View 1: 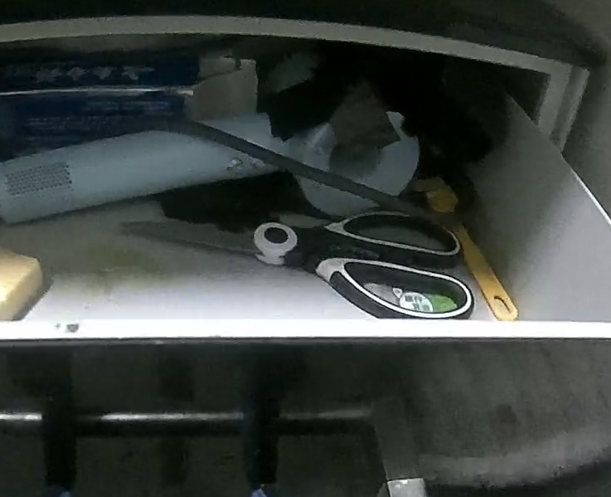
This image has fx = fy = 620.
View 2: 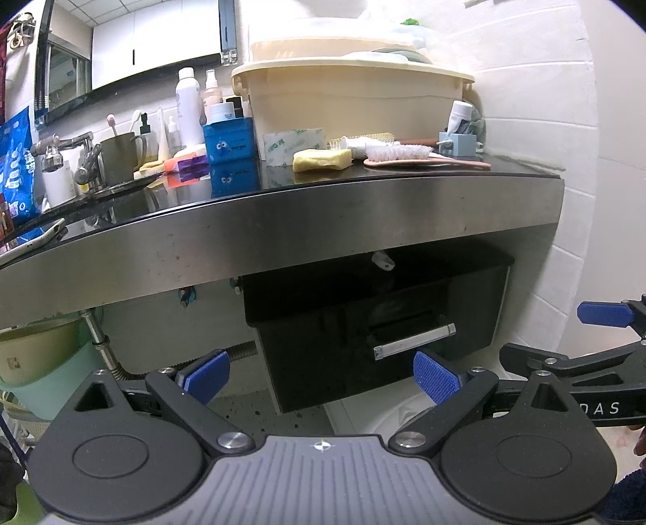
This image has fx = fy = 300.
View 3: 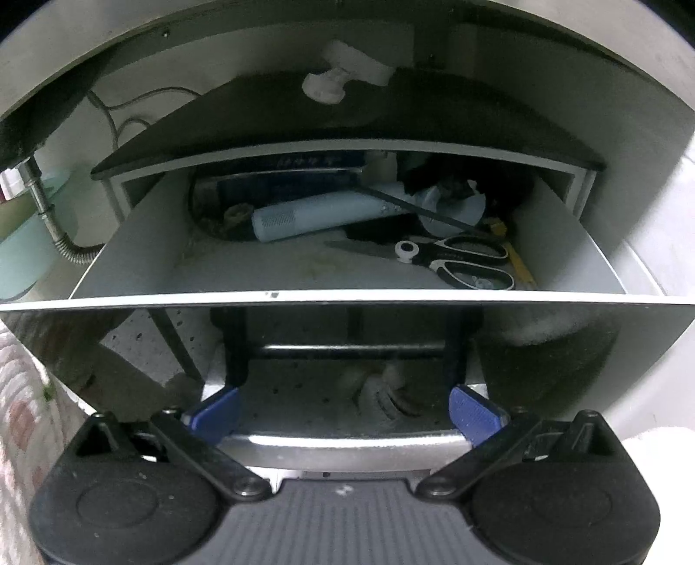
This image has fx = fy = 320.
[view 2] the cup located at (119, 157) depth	531 mm
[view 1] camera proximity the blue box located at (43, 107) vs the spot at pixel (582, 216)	The spot at pixel (582, 216)
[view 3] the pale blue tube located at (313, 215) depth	318 mm
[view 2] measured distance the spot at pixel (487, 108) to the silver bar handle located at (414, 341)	461 mm
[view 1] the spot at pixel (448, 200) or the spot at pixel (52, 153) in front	The spot at pixel (52, 153)
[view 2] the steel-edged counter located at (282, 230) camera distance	261 mm
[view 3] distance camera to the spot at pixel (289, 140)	218 mm
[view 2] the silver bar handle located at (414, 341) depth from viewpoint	439 mm
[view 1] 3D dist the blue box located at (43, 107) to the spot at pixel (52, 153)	43 mm
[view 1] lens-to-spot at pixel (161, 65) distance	360 mm
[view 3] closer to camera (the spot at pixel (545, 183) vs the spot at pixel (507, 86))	The spot at pixel (545, 183)
